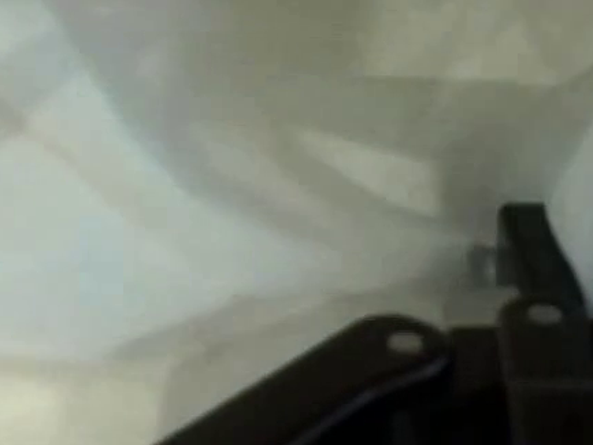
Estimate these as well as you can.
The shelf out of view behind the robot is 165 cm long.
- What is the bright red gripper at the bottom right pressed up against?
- The gripper is black, not red, and it is in front of a pale, folded-looking surface.
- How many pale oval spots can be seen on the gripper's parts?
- Two pale spots
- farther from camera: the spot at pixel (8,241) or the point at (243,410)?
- The spot at pixel (8,241).
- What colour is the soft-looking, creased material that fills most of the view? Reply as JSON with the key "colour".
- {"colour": "off-white"}
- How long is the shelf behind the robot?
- The shelf behind the robot is 165 cm long.
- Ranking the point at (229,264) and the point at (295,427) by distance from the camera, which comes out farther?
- The point at (229,264).
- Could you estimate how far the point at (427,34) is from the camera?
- 15.1 centimeters.
